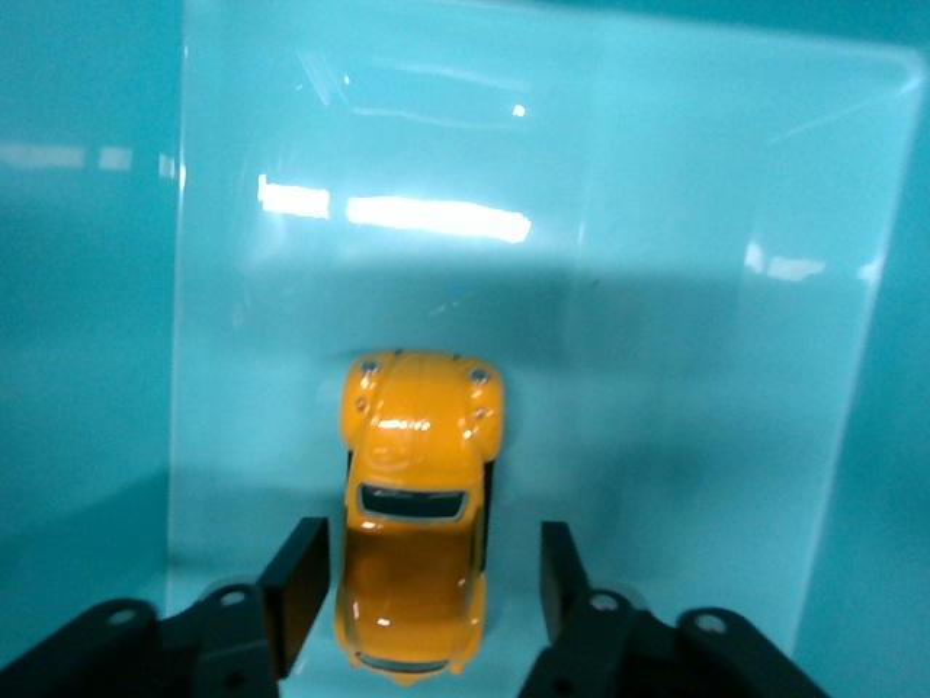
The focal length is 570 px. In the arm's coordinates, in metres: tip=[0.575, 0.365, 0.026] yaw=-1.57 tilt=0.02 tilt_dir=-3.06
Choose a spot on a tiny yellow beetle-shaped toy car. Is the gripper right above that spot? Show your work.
Tiny yellow beetle-shaped toy car: at (414, 508)
Spot straight below the gripper: (434, 568)
Error right in the picture ≈ -0.005 m
Error up in the picture ≈ 0.020 m
Picture right, in the arm's axes = (cos(yaw), sin(yaw)) = (cos(-1.57), sin(-1.57)) = (0.001, -1.000)
Picture up, in the arm's axes = (-sin(yaw), cos(yaw)) = (1.000, 0.001)
Move = error right · picture right + error up · picture up = -0.005 · (0.001, -1.000) + 0.020 · (1.000, 0.001) = (0.020, 0.005) m
New position = tip + move = (0.575, 0.365) + (0.020, 0.005) = (0.595, 0.370) m
Distance to move = √(0.020² + 0.005²) = 0.021 m
Lined up (within 0.02 m)? 0.021 ≥ 0.02, so no
